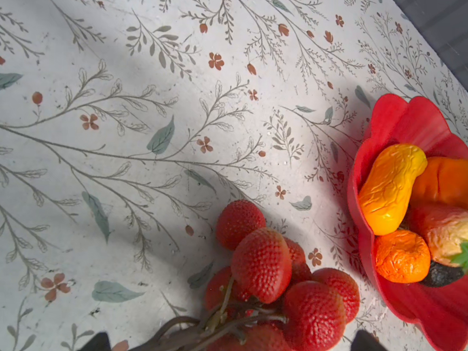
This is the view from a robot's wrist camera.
Prompt: Right or left: which direction should I push the red flower-shaped fruit bowl at pixel x=450, y=311 to widen its gap from the photo's centre line?
Response: Right

Prompt: Suppose someone stood far beyond both objects, looking straight back toward the camera. Which would be nearer to them, the strawberry at pixel x=261, y=264 or the small orange at pixel x=401, y=250?
Response: The small orange

Prompt: Would pushing the strawberry at pixel x=261, y=264 to the right, as seen from the camera, move it toward the small orange at pixel x=401, y=250?
Response: Yes

Prompt: Suppose the strawberry at pixel x=261, y=264 and the small orange at pixel x=401, y=250 trade spots. Would the strawberry at pixel x=261, y=264 then be the one farther right in the image?
Response: Yes

